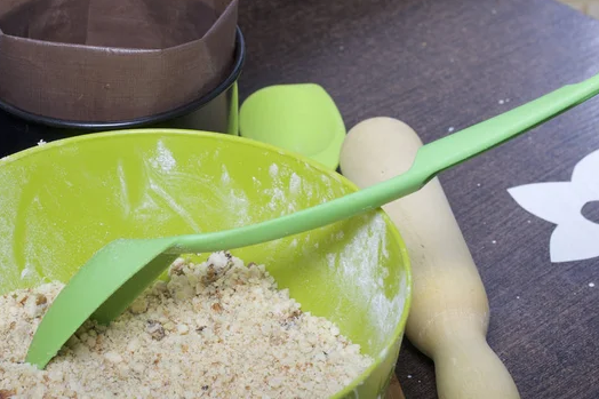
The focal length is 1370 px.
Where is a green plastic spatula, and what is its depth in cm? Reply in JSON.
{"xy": [295, 121], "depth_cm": 83.4}
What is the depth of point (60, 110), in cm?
70.0
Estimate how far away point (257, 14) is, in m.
0.96
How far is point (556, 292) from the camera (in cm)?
74.1
